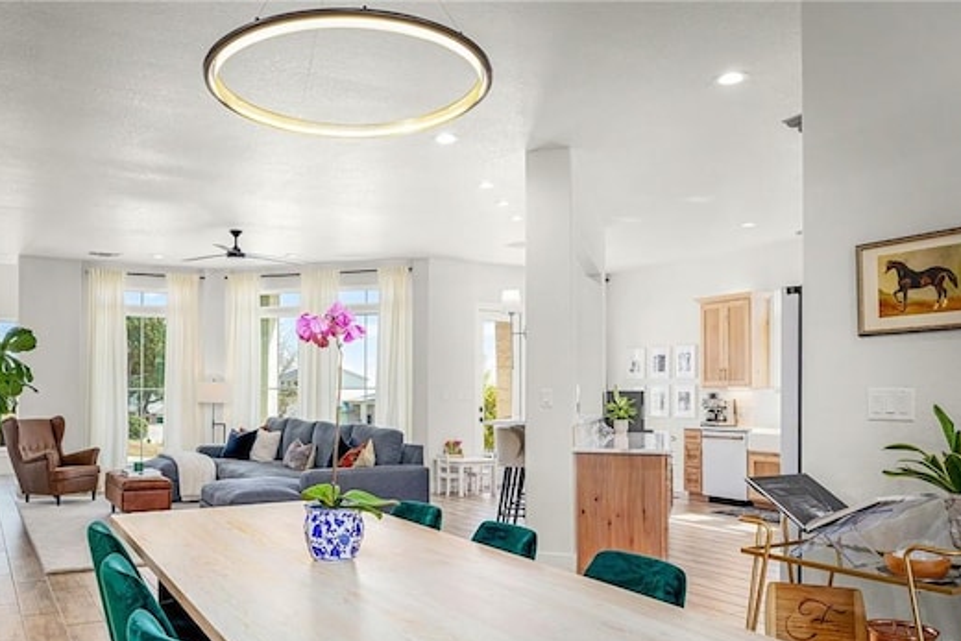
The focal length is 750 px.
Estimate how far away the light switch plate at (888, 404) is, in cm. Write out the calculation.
Edge pixels: (866, 404), (915, 404)
True span ~ 18.2 cm
Apparent span = 915 - 866 = 49 px
Distance from the camera = focal length * true span / apparent span = 750 * 18.2 / 49 = 278.6 cm
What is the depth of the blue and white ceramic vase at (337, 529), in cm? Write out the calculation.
Edge pixels: (303, 532), (364, 532)
True span ~ 17.4 cm
Apparent span = 364 - 303 = 61 px
Distance from the camera = focal length * true span / apparent span = 750 * 17.4 / 61 = 213.9 cm
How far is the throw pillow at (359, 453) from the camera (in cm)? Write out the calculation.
Edge pixels: (338, 459), (375, 459)
True span ~ 36.0 cm
Apparent span = 375 - 338 = 37 px
Distance from the camera = focal length * true span / apparent span = 750 * 36.0 / 37 = 729.7 cm
